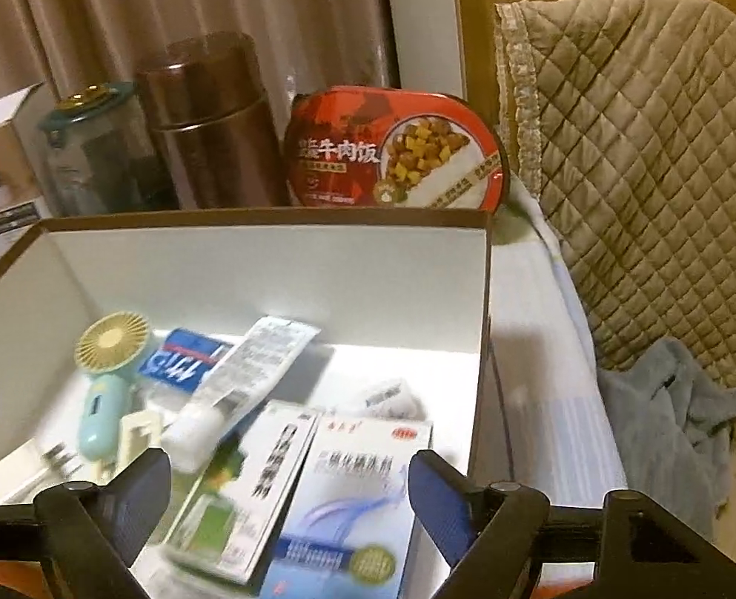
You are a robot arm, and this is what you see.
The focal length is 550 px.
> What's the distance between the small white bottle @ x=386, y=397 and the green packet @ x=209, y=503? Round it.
13 cm.
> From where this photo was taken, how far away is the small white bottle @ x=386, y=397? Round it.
36 cm.
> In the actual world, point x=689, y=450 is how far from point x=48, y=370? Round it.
59 cm.
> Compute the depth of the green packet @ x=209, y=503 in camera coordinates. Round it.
28 cm.
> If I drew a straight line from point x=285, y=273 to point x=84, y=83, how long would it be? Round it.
120 cm.
